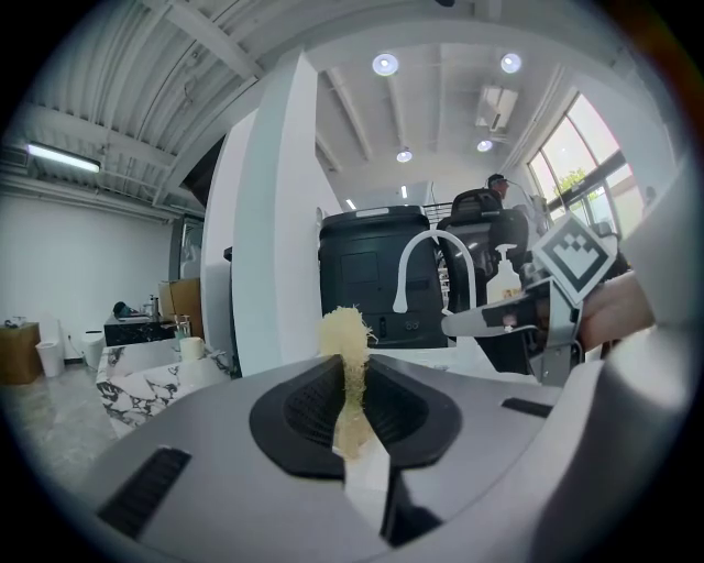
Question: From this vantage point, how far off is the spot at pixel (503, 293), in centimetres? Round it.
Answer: 31

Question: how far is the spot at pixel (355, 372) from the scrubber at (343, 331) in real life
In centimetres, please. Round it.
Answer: 3

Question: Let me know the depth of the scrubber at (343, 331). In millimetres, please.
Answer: 101

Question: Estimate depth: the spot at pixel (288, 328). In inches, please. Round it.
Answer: 17

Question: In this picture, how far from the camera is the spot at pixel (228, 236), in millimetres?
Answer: 1137

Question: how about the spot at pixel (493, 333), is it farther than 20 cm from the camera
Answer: No.

